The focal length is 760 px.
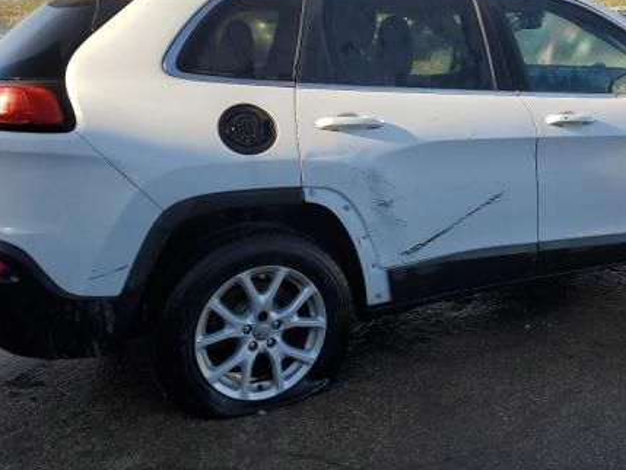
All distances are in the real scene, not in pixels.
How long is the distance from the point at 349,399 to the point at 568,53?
6.70 feet

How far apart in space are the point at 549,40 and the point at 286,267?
71.9 inches

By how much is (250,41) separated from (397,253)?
109cm

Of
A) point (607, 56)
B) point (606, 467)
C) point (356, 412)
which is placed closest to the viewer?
point (606, 467)

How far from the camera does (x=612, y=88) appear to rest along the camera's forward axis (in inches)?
151

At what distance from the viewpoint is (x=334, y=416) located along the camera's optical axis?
320 cm

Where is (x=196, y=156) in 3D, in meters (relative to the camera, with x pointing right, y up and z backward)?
(-0.43, 0.29, -2.88)

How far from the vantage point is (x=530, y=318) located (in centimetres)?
417

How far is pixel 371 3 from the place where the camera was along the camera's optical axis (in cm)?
331

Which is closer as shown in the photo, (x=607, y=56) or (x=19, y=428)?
(x=19, y=428)

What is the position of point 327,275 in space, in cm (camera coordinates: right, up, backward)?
(6, -17, -318)

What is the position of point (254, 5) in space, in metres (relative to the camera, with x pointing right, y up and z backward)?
(-0.24, 0.93, -3.09)

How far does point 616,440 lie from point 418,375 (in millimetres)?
941

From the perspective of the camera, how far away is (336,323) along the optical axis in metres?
3.28

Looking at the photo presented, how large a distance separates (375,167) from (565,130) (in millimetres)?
1042

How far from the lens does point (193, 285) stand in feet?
9.75

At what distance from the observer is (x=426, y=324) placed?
4178 millimetres

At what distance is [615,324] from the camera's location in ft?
13.3

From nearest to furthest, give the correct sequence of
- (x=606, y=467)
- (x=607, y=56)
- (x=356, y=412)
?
(x=606, y=467)
(x=356, y=412)
(x=607, y=56)

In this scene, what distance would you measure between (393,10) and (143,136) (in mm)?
1278

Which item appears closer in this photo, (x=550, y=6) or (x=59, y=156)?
(x=59, y=156)

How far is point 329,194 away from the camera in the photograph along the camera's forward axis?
312cm
